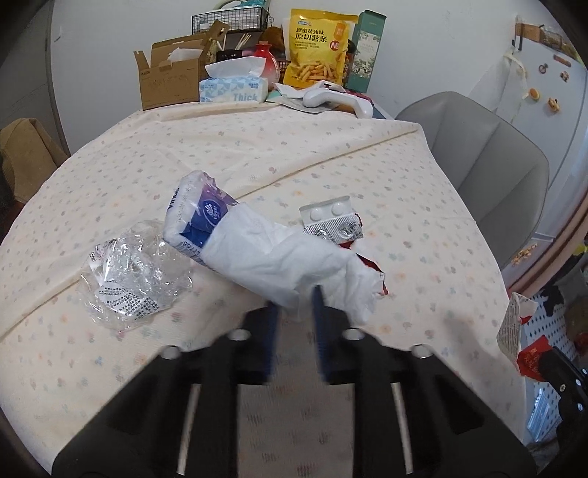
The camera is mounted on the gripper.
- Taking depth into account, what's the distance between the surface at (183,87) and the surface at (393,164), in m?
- About 0.469 meters
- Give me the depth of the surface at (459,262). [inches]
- About 7.3 inches
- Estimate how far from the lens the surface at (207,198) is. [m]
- About 0.121 meters
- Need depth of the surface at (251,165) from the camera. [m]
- About 0.233 meters
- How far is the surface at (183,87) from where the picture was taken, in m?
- About 0.389 meters
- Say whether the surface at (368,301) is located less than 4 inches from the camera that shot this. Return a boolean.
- False
